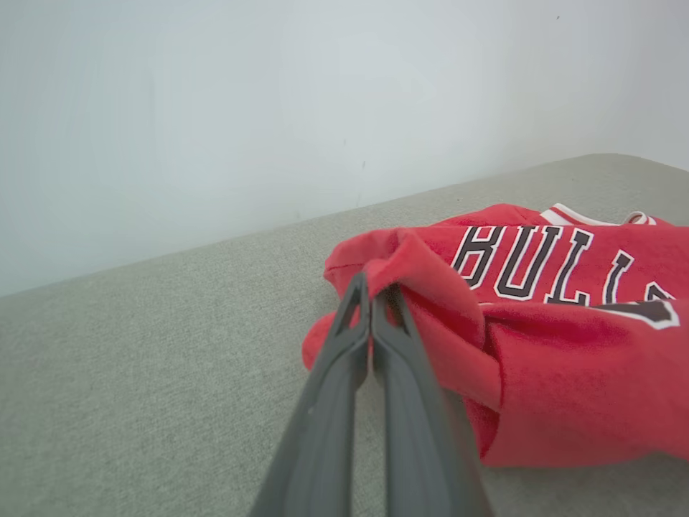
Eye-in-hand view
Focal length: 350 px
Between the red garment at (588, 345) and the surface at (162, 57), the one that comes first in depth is the red garment at (588, 345).
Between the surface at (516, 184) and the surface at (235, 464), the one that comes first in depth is the surface at (235, 464).
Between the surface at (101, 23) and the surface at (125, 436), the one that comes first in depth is the surface at (125, 436).
